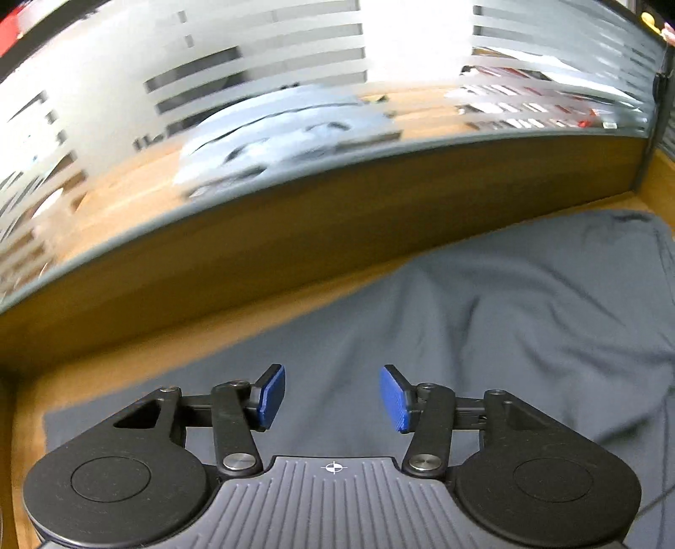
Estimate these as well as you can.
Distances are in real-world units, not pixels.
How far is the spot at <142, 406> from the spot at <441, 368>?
0.26 m.
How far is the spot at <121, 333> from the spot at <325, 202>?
0.29 m.
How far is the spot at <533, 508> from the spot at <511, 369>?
0.27 m.
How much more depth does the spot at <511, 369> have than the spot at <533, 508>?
0.23 m.
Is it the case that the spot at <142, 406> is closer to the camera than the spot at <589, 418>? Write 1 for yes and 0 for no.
1
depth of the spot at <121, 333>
0.32 m.
